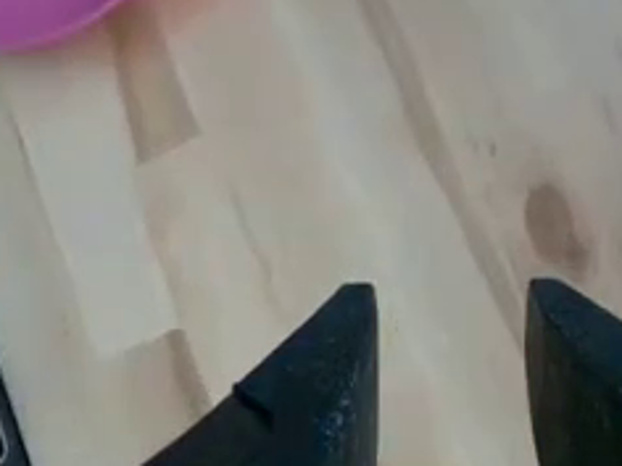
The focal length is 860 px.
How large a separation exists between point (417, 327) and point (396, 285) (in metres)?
0.018

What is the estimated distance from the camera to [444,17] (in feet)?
1.046

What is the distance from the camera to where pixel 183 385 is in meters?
0.366

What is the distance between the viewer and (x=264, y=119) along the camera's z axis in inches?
13.68

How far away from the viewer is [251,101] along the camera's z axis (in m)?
0.350

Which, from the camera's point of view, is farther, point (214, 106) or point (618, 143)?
point (214, 106)

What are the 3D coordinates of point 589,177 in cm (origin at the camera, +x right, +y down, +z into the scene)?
(10.1, -2.0, 30.2)

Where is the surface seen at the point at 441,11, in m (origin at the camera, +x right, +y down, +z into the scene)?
(0.050, -0.085, 0.319)

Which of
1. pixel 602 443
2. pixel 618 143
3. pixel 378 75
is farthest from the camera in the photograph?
pixel 378 75

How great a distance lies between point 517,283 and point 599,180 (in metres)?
0.048

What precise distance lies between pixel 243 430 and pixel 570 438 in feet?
0.118

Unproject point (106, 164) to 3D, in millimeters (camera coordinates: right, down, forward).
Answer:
(-87, -30, 376)

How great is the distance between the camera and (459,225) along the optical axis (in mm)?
320

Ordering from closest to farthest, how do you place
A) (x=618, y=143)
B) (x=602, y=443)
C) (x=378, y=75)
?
(x=602, y=443) < (x=618, y=143) < (x=378, y=75)

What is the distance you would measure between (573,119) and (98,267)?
0.209 metres

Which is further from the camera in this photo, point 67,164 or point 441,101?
point 67,164

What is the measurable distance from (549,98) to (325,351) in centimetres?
24.6

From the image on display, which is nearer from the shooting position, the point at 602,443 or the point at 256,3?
the point at 602,443

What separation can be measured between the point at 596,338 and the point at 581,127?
0.232 metres

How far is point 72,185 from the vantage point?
0.383 metres

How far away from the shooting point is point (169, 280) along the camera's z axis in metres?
0.367

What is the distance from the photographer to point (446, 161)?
321 millimetres

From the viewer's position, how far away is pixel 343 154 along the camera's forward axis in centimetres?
33.6
